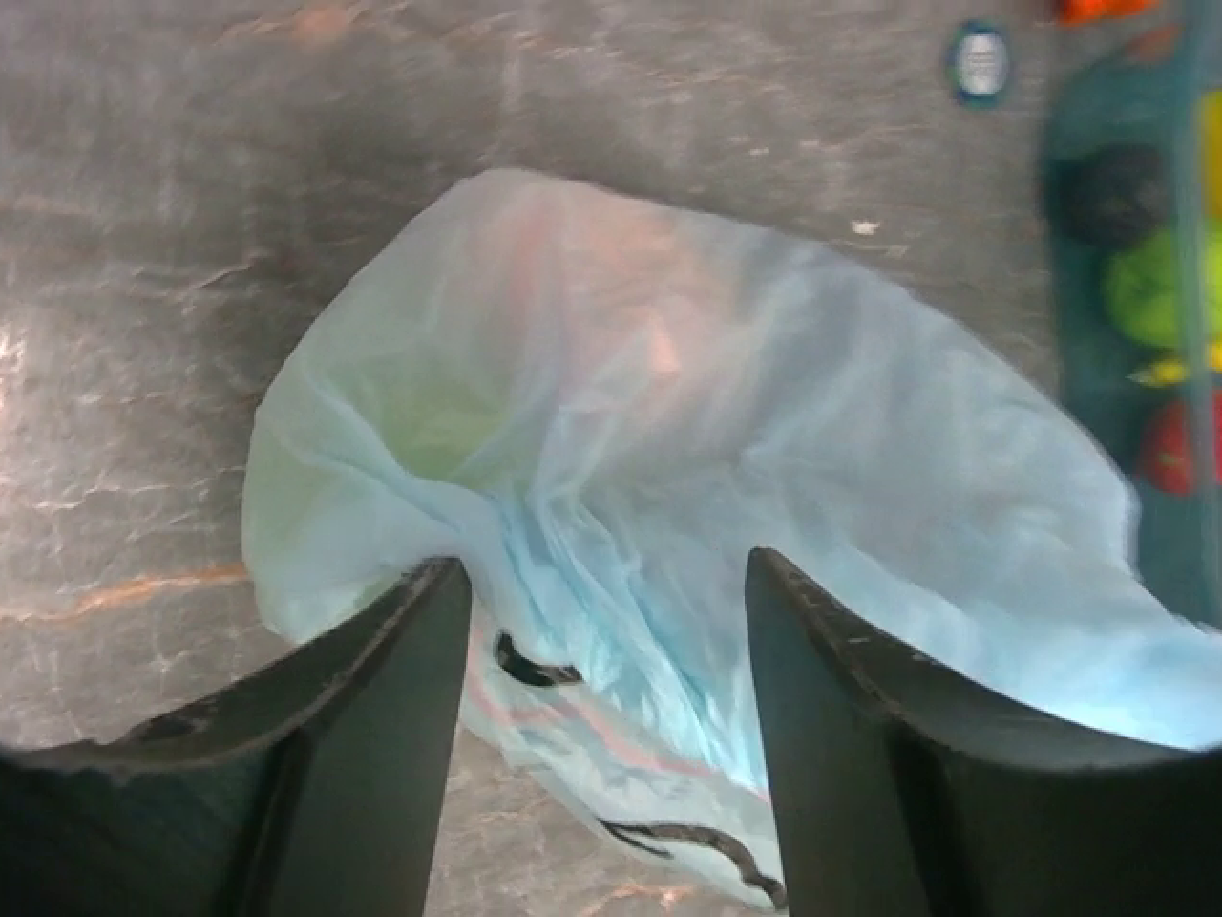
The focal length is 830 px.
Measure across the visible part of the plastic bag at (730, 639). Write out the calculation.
Physical size ≈ 19.2 cm
Edges: (609, 836), (934, 311)
Size in the image = √((934 - 609)² + (836 - 311)²) = 617 px
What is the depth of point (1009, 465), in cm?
24.9
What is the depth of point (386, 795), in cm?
9.3
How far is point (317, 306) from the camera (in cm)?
25.7
